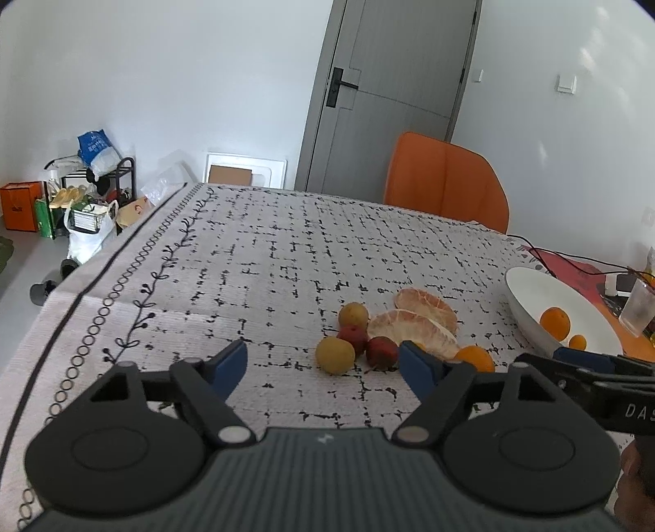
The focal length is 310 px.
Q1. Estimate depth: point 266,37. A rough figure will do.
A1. Close to 125cm.

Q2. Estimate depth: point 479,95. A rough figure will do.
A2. Close to 135cm.

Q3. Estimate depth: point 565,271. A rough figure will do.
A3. Close to 56cm.

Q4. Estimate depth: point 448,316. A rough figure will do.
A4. Close to 27cm.

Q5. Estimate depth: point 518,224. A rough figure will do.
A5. Close to 113cm.

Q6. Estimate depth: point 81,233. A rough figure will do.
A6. Close to 121cm.

